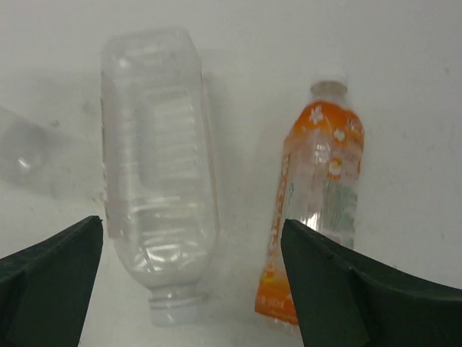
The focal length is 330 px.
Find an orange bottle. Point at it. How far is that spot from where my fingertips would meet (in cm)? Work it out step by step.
Where the fingertips would meet: at (190, 223), depth ~ 14.9 cm
Orange bottle: at (318, 191), depth ~ 24.3 cm
Forward = object depth - fingertip depth = 24.3 - 14.9 = 9.4 cm
Right of the fingertips ~ 9.1 cm
Down from the fingertips ~ -1.2 cm
Straight-line distance = sqrt(forward**2 + right**2 + down**2) = sqrt(9.4**2 + 9.1**2 + (-1.2)**2) = 13.1 cm
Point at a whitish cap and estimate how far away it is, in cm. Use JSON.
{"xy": [176, 309], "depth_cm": 23.8}
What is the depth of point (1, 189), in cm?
33.2
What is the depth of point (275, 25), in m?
0.34
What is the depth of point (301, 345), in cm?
27.4
